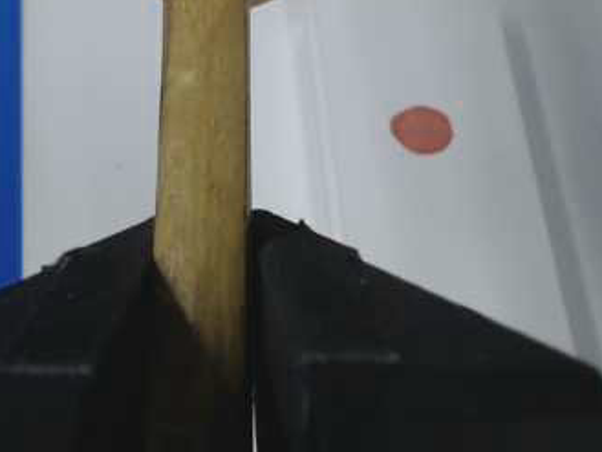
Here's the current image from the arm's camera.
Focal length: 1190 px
Q1. How far from the camera would you say the slim handle near x=202, y=48 is?
a: 6.2 cm b: 58.4 cm c: 13.0 cm d: 27.6 cm
A1. c

Q2. Calculate the distance from the slim handle near x=202, y=48 to the spot at x=537, y=90.
a: 24.3 cm b: 14.2 cm
A2. a

Q3. Distance between the spot at x=504, y=64 and the spot at x=359, y=180 please
a: 5.9 cm b: 3.9 cm c: 2.5 cm
A3. a

Q4. For this image, determine the depth of the spot at x=332, y=313.
a: 2.6 cm b: 5.0 cm c: 9.6 cm
A4. c

Q5. For this image, determine the depth of the spot at x=359, y=180.
a: 32.7 cm b: 59.6 cm
A5. a

